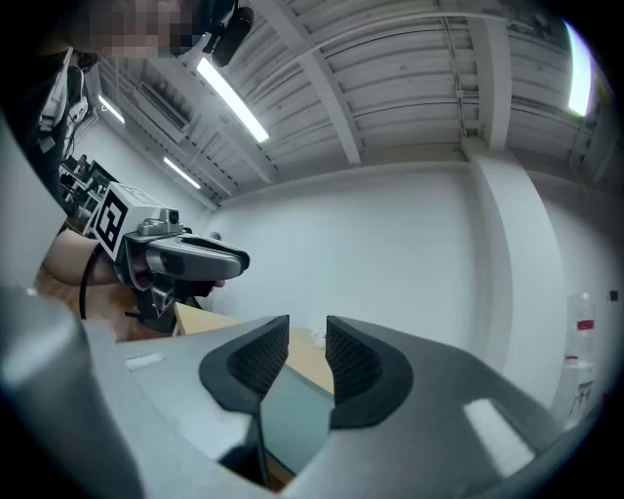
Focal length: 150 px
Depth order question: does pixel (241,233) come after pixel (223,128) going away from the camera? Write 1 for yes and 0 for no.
1
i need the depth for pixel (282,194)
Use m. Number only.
2.50
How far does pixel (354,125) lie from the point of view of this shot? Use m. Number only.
1.46
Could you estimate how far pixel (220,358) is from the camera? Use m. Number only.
0.05
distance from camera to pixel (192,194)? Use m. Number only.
3.66
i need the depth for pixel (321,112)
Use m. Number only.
1.47
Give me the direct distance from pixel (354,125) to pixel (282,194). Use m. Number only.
1.56
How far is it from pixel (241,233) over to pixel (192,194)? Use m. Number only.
2.83
